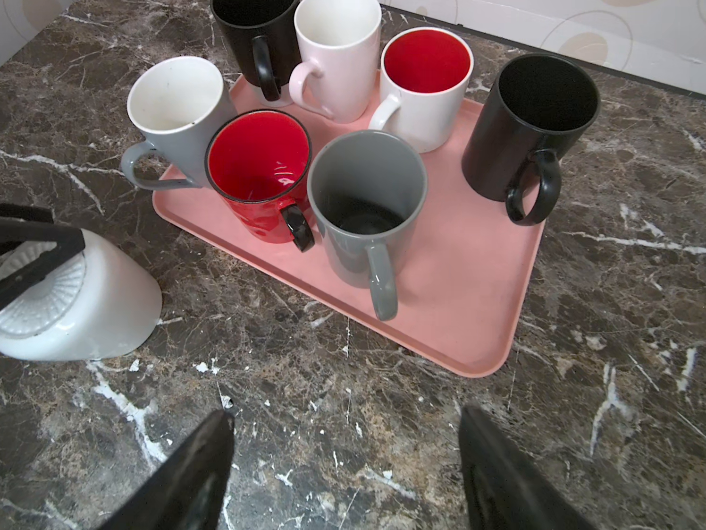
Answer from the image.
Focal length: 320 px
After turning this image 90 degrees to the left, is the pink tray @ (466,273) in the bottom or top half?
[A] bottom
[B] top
B
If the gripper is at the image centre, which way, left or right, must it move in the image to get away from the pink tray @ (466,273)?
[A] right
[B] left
B
